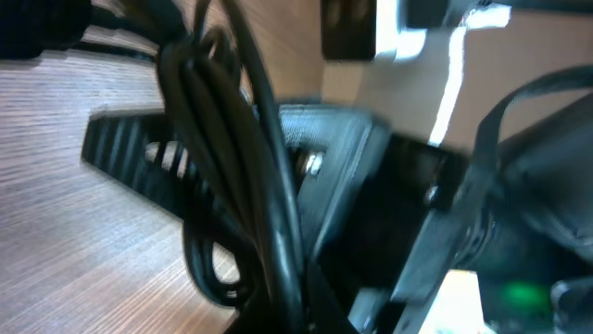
From where the picture was taken, pixel (x=222, y=219) is about 99 millimetres away.
distance from pixel (x=426, y=34) to pixel (x=540, y=289) is roughly 148 millimetres
The distance from the camera to pixel (x=547, y=173) comes out to 121 millimetres.
The z-distance from the camera to pixel (x=282, y=186) is 77 millimetres.
Comparing pixel (x=540, y=289) and pixel (x=196, y=236), the smaller distance from the camera belongs to pixel (x=196, y=236).
Along the camera's viewing axis, pixel (x=426, y=34) is 102 millimetres out.
